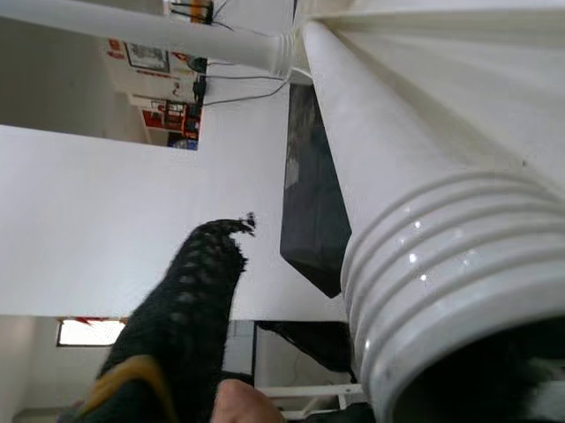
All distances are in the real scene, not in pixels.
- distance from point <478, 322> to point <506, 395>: 1.2 centimeters.
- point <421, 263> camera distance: 8.1 centimeters.
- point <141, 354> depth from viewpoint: 6.8 centimeters.
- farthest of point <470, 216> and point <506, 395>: Point <470, 216>.
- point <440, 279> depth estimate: 7.7 centimeters.
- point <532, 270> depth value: 7.0 centimeters.
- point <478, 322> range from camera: 6.6 centimeters.
